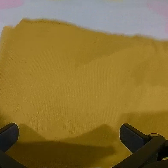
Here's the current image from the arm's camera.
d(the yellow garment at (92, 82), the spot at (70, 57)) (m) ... 0.05
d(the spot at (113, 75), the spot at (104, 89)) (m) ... 0.03
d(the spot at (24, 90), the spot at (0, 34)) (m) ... 0.12
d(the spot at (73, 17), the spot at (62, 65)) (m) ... 0.13
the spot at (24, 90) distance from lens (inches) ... 7
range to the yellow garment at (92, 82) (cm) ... 19
